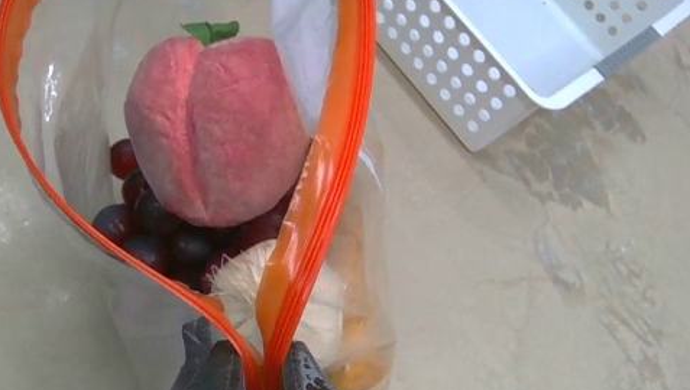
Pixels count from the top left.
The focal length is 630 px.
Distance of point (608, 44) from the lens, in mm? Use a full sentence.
The depth of point (608, 44) is 561 mm.
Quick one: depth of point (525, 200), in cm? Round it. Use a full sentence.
From where the picture was taken, point (525, 200) is about 48 cm away.
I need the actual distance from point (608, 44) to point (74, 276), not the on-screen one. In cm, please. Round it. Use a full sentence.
The 3D distance between point (608, 44) and point (74, 276) comes to 47 cm.
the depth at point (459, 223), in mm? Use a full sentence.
The range from the camera to point (459, 223) is 445 mm.
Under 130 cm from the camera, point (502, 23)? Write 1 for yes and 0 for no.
1
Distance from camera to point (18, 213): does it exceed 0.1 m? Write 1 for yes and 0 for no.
1
